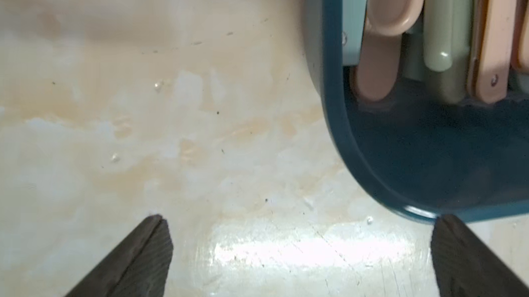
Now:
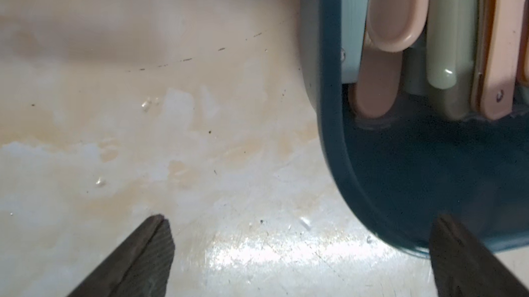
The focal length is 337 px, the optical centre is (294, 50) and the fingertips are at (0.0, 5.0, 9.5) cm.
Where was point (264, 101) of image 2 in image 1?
[270, 84]
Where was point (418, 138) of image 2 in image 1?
[417, 122]
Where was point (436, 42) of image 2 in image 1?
[432, 28]
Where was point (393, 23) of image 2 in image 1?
[392, 8]
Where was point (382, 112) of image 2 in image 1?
[382, 96]
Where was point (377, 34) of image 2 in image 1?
[376, 19]
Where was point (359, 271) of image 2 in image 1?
[360, 251]
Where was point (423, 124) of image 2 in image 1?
[421, 109]
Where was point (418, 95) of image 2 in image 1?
[415, 80]
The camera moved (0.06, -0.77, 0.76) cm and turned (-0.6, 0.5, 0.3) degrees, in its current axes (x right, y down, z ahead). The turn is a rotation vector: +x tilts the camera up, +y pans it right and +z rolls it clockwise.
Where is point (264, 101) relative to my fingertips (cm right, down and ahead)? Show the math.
In image 1: (270, 84)
Lens distortion: small
With the camera's turn undone = (270, 84) rotated by (0.6, -0.5, -0.3) degrees = (267, 81)
Parallax in y = 81 - 101 = -20 px
Pixels from centre = 81 - 50 = 31 px
Depth = (focal length × move down - pixels from centre × move ahead) / parallax = (337 × (-0.77) - 31 × 0.76) / (-20) = (-259.49 - 23.56) / (-20) = -283.05 / (-20) = 14.2 cm
Right of the camera ≈ -1.3 cm
Down from the camera ≈ 2.0 cm
Offset = (right, down, depth) - fingertips = (-1.3, 2.0, 14.2) - (0.0, 5.0, 9.5) = (-1.3, -3.0, 4.7) cm
If I closed now, would that point be between the fingertips? no
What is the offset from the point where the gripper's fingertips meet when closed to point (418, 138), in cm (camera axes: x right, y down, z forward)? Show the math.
In image 1: (417, 122)
Lens distortion: small
With the camera's turn undone = (417, 122) rotated by (0.6, -0.5, -0.3) degrees = (414, 117)
Parallax in y = 117 - 138 = -21 px
Pixels from centre = 117 - 50 = 67 px
Depth = (focal length × move down - pixels from centre × move ahead) / parallax = (337 × (-0.77) - 67 × 0.76) / (-21) = (-259.49 - 50.92) / (-21) = -310.41 / (-21) = 14.8 cm
Right of the camera ≈ 5.4 cm
Down from the camera ≈ 3.6 cm
Offset = (right, down, depth) - fingertips = (5.4, 3.6, 14.8) - (0.0, 5.0, 9.5) = (5.4, -1.4, 5.3) cm
If I closed now, would that point be between the fingertips? no
